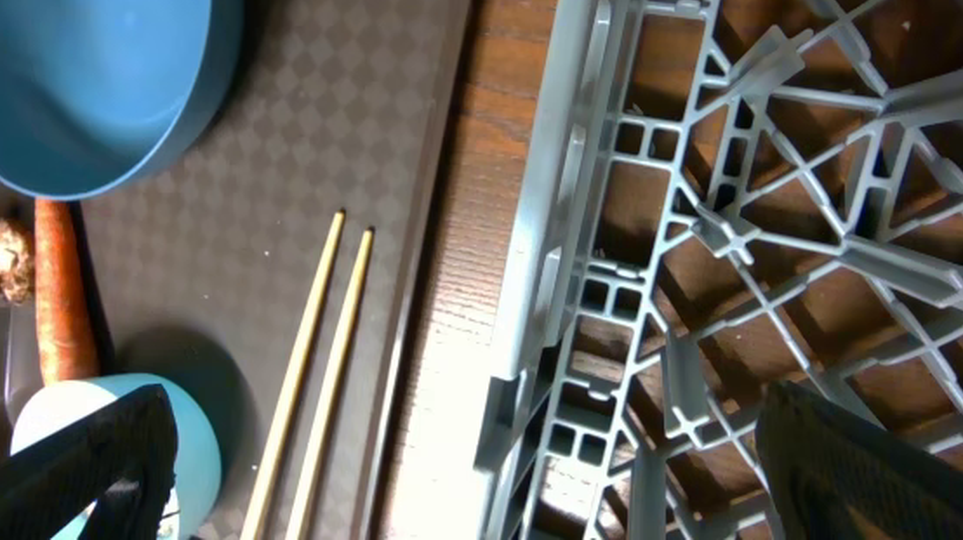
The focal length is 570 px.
What is the projected distance from the fingertips to the orange carrot-like stick at (65, 334) along the approach direction (cm)? 20.5 centimeters
Fingertips to the chopstick at (305, 493): how far (cm)? 26.0 centimeters
If the gripper were to line up with the light-blue cup at (68, 400), would it shift left or right? left
Operator check: the large dark blue bowl at (80, 4) left or right of TCP? left
What is the forward (approach-axis) distance from the jaw tips to the large dark blue bowl at (80, 4) (cm)? 27.8 centimeters
How far forward must the end effector still travel before its fingertips draw even with the light-blue cup at (68, 400) (cm)? 15.0 centimeters
Based on this wrist cam shot, is the orange carrot-like stick at (65, 334) left of where the TCP is now? Answer yes or no. yes
